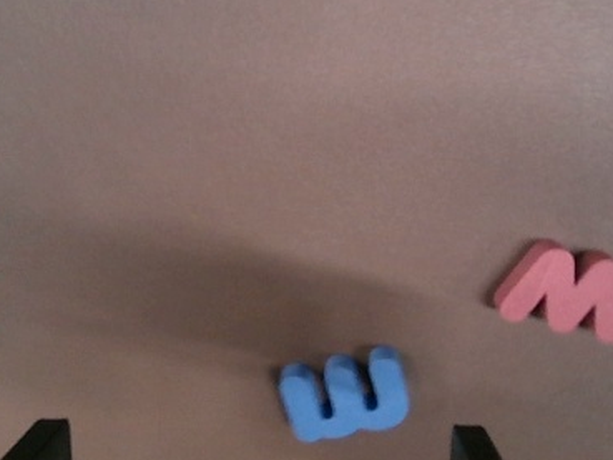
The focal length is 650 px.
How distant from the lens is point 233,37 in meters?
0.17

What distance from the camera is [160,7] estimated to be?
0.17m

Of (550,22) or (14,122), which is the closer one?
(550,22)

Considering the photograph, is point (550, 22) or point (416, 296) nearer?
point (550, 22)

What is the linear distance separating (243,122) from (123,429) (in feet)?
0.37

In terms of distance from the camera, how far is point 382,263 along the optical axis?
188mm

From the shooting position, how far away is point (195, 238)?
190mm

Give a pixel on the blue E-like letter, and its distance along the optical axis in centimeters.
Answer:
[344, 396], 19.6 centimeters

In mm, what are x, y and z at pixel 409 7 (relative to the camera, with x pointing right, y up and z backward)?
(26, 57, -164)

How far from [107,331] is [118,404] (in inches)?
1.06

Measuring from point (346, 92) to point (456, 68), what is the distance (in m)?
0.03

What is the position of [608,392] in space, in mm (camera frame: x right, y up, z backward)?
(91, -49, -195)

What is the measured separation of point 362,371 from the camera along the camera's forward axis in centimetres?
20.0

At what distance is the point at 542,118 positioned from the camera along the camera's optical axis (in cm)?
17.0

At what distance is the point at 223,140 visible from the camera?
7.06 inches

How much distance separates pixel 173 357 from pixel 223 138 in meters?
0.07

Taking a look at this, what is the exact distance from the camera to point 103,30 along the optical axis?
0.17 m
